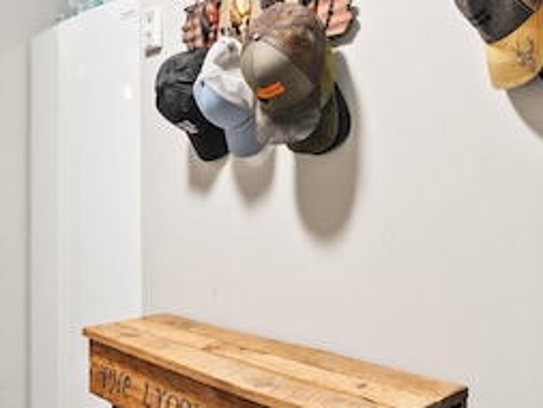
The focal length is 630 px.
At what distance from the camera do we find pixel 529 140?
114 centimetres

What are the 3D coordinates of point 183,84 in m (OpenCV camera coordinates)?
(-0.22, -0.30, 1.57)

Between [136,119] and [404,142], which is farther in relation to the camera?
[136,119]

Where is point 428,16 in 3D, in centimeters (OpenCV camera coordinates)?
(31, -37, 126)

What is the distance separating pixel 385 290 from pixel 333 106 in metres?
0.41

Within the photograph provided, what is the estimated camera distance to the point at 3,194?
8.29ft

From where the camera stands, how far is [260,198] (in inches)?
62.9

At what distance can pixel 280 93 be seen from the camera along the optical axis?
1.25 metres

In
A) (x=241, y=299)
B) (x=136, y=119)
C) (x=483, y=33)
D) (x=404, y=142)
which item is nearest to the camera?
(x=483, y=33)

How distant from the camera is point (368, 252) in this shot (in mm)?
1375

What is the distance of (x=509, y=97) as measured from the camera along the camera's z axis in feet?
3.81

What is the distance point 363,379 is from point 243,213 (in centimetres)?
56

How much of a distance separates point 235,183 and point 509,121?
0.73m

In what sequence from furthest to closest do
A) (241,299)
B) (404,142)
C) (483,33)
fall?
1. (241,299)
2. (404,142)
3. (483,33)

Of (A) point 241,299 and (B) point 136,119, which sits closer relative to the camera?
(A) point 241,299

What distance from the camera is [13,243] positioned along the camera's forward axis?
2566 mm

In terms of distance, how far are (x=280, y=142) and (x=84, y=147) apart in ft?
3.56

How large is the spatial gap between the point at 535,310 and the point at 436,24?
57cm

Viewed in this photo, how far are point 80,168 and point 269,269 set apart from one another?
961mm

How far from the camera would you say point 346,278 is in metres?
1.42

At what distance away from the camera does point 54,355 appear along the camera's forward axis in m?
2.37

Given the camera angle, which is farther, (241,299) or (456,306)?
(241,299)

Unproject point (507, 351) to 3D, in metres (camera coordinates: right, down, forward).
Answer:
(0.42, 0.27, 1.17)
